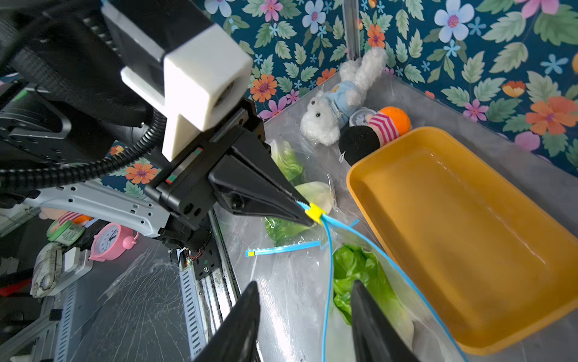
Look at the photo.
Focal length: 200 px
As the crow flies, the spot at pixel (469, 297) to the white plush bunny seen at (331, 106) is 48.1 cm.
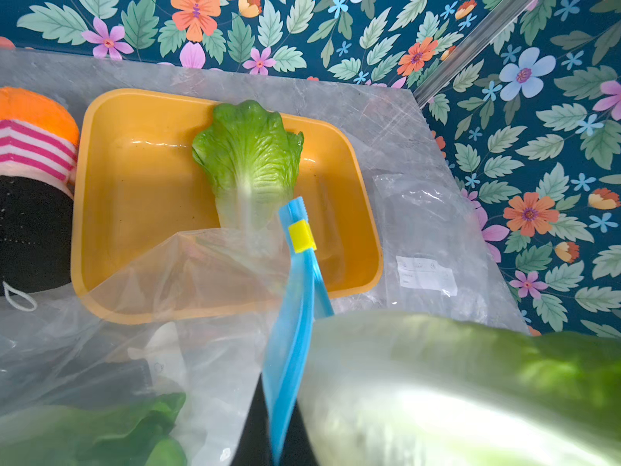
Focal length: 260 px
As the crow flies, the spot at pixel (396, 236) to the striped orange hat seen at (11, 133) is 51.0 cm.
